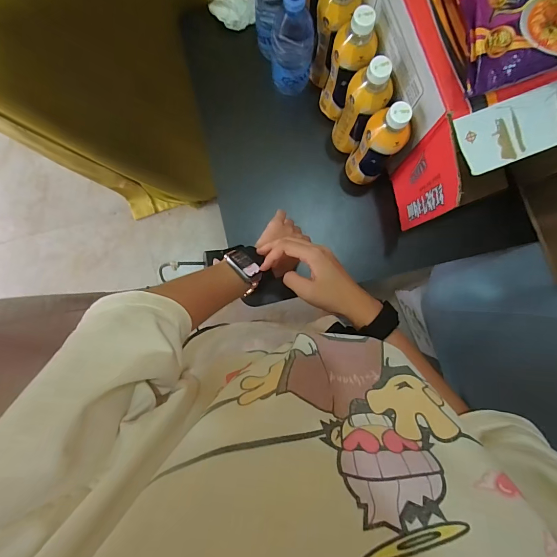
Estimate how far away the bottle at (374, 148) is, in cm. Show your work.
Endpoints: (410, 105), (347, 179)
Physical size ≈ 15.5 cm
Apparent size = √((410 − 347)² + (179 − 105)²) = 97 px
Focal length ≈ 340 px
Distance from the camera = focal length × physical size ÷ apparent size = 340 × 15.5 ÷ 97 = 54.3 cm
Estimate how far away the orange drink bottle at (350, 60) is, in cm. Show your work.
Endpoints: (375, 11), (319, 107)
Physical size ≈ 17.8 cm
Apparent size = √((375 − 319)² + (107 − 11)²) = 111 px
Distance from the camera = focal length × physical size ÷ apparent size = 340 × 17.8 ÷ 111 = 54.5 cm
